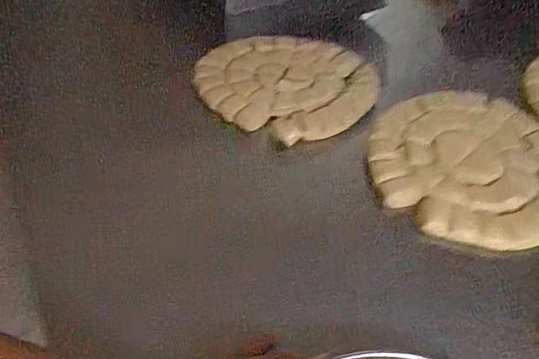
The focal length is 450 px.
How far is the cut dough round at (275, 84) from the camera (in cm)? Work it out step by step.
Endpoints: (192, 75), (376, 102)
Actual size ≈ 31.0 cm
Size in pixels = √((376 − 192)² + (102 − 75)²) = 186 px
Distance from the camera = focal length × actual size ÷ size in pixels = 450 × 31.0 ÷ 186 = 75.0 cm
